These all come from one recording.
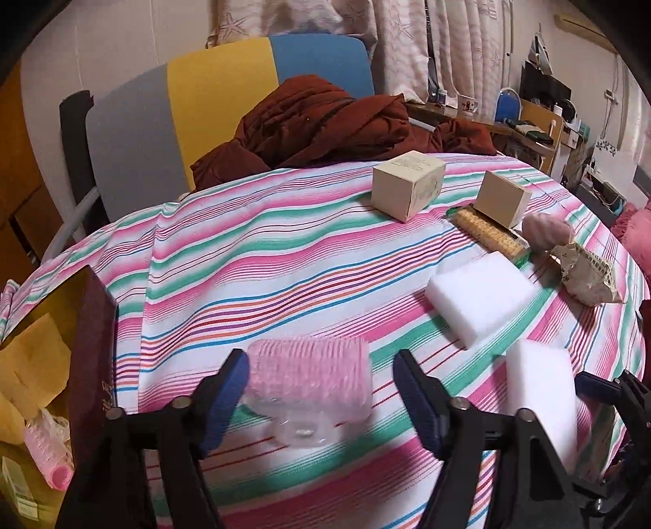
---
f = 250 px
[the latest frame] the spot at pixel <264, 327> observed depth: 16.9 centimeters
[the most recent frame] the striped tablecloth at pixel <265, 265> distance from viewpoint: 20.7 centimeters
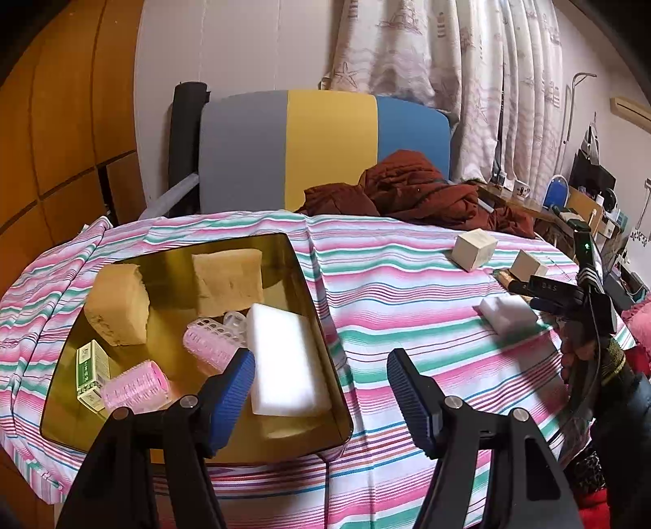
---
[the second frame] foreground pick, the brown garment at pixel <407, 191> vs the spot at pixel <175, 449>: the spot at pixel <175, 449>
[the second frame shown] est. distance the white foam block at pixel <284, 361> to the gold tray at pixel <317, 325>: 4.0 centimeters
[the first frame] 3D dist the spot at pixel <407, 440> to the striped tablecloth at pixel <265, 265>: 16.9 centimeters
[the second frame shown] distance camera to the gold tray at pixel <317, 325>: 19.8 centimeters
